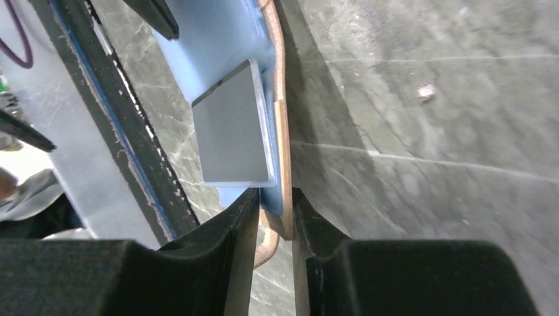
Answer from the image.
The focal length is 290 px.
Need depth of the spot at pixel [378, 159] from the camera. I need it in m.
0.13 meters
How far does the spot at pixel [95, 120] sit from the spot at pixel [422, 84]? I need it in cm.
36 centimeters
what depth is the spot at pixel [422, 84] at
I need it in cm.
11 centimeters
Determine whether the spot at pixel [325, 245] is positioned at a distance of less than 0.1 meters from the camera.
yes
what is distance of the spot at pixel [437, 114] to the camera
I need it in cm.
11 centimeters
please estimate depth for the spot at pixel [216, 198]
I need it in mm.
234 millimeters
